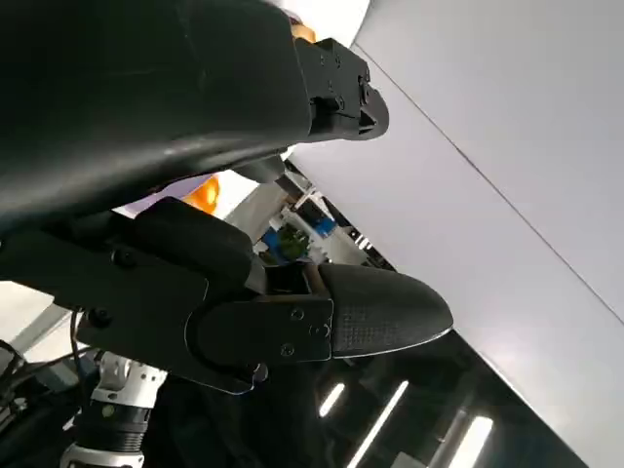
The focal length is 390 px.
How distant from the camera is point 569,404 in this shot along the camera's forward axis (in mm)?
830

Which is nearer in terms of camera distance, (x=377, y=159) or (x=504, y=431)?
(x=377, y=159)

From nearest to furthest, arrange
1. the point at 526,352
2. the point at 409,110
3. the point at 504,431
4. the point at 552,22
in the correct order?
1. the point at 552,22
2. the point at 409,110
3. the point at 526,352
4. the point at 504,431

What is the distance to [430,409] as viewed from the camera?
294.4cm

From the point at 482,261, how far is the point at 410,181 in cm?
20.2

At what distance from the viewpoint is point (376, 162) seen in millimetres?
710

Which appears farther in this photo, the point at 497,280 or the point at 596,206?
the point at 497,280

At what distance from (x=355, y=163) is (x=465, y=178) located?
0.734 ft

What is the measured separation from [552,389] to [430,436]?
2.356 metres

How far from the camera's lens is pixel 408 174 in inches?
26.65

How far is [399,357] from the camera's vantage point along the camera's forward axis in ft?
11.166

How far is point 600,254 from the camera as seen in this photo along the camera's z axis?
0.553 metres

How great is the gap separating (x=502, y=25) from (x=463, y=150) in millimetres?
181

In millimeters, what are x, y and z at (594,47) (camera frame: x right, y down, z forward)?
(285, -195, 391)

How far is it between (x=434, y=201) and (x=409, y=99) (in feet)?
0.634

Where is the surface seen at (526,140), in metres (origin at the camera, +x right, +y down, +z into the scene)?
(0.275, -0.125, 0.500)

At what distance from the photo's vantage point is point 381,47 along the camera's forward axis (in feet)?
1.778

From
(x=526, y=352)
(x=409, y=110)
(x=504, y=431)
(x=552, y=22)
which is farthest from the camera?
(x=504, y=431)

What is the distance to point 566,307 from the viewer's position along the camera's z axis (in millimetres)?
652

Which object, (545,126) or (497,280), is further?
(497,280)

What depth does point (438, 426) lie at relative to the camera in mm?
2847

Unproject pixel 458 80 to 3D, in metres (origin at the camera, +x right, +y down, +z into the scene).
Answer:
(0.186, -0.205, 0.502)

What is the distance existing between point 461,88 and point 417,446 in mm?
3039
